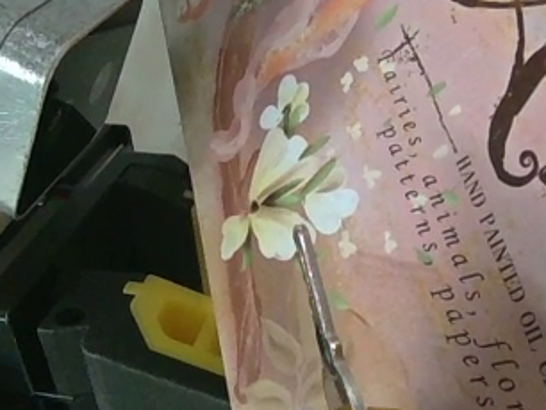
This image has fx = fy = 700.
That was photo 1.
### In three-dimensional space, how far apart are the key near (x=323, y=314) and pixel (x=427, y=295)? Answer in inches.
About 0.8 in.

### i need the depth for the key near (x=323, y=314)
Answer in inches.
About 4.5 in.

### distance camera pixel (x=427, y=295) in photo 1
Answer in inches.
About 4.0 in.

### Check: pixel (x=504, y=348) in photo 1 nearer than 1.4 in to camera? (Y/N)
N.

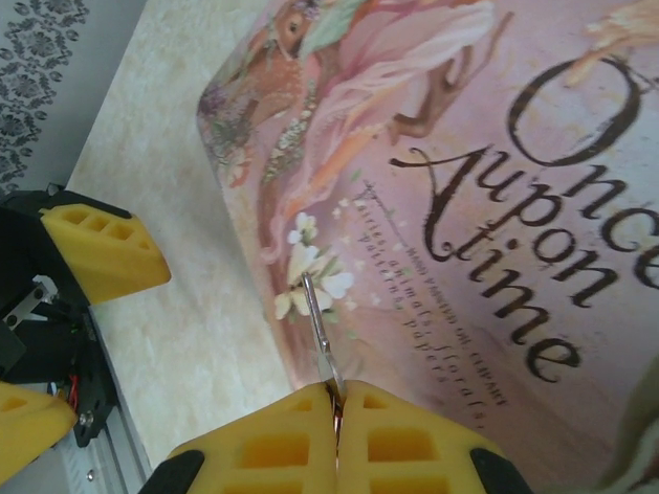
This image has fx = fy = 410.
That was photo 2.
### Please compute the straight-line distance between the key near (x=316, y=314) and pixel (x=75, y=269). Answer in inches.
About 6.1 in.

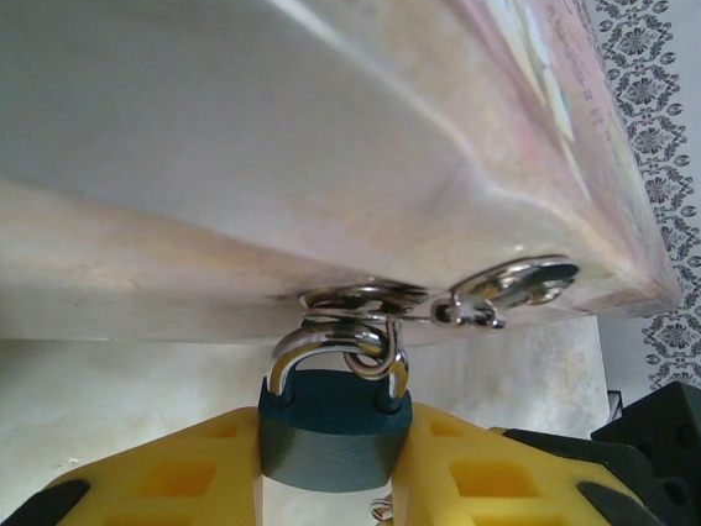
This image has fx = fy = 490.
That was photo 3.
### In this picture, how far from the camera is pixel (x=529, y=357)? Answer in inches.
About 14.9 in.

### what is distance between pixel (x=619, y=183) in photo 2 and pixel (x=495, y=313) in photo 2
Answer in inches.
About 1.5 in.

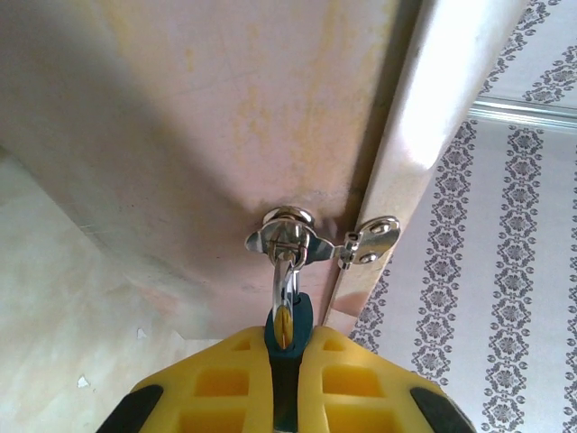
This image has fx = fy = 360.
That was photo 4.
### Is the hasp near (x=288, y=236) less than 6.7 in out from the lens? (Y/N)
Y.

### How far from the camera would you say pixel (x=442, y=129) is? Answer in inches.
About 2.4 in.

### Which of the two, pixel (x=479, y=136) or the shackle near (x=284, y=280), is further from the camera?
Pixel (x=479, y=136).

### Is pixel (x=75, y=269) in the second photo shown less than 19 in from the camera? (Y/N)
Y.

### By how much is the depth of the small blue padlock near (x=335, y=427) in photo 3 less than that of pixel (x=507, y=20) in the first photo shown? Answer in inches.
0.9 in.

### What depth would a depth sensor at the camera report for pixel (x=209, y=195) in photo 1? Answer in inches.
About 5.7 in.

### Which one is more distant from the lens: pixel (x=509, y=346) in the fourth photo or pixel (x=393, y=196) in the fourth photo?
Pixel (x=509, y=346) in the fourth photo.

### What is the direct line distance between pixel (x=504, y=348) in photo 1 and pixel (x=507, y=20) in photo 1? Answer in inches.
About 1.9 in.

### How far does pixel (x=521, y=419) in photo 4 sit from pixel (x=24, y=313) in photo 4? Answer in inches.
About 31.3 in.

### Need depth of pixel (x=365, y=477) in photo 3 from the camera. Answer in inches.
About 3.4 in.

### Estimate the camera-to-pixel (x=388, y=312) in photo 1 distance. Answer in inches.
About 4.2 in.

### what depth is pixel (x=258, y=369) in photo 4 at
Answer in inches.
About 2.8 in.

